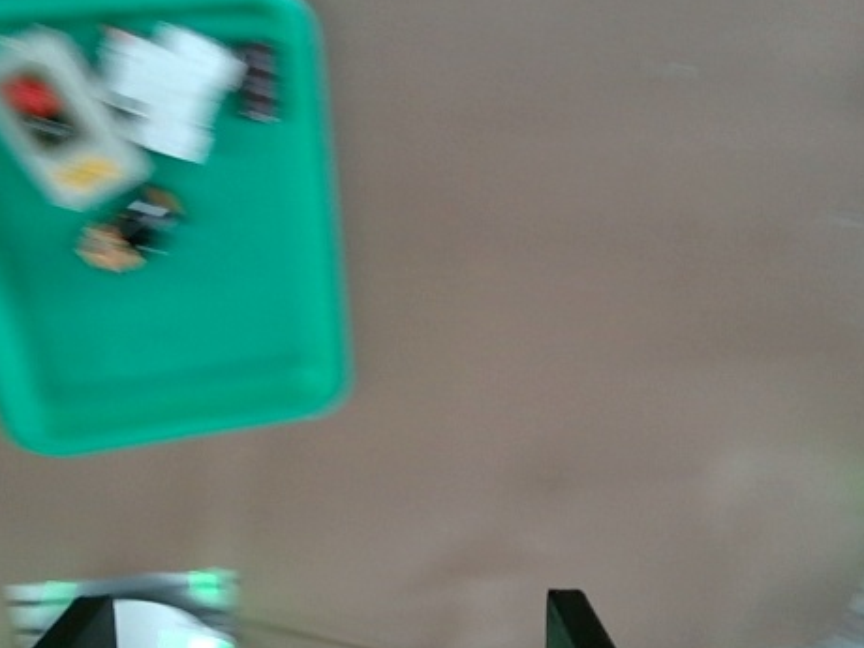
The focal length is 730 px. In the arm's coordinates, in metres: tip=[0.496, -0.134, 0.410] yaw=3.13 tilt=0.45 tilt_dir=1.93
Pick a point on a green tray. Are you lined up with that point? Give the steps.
Green tray: pixel (218, 337)
Going straight down, the gripper lands at: (261, 145)
Gap right in the image: about -0.049 m
Gap up in the image: about -0.150 m
Image right, in the arm's axes = (cos(yaw), sin(yaw)) = (cos(3.13), sin(3.13)) = (-1.000, 0.012)
Image up, in the arm's axes = (-sin(yaw), cos(yaw)) = (-0.012, -1.000)
Move = gap right * image right + gap up * image up = -0.049 * (-1.000, 0.012) + (-0.150) * (-0.012, -1.000) = (0.051, 0.149) m
New position = tip + move = (0.496, -0.134) + (0.051, 0.149) = (0.547, 0.015) m
Distance to move = sqrt(0.051^2 + 0.149^2) = 0.157 m
Lined up (within 0.02 m)? 0.157 >= 0.02, so no
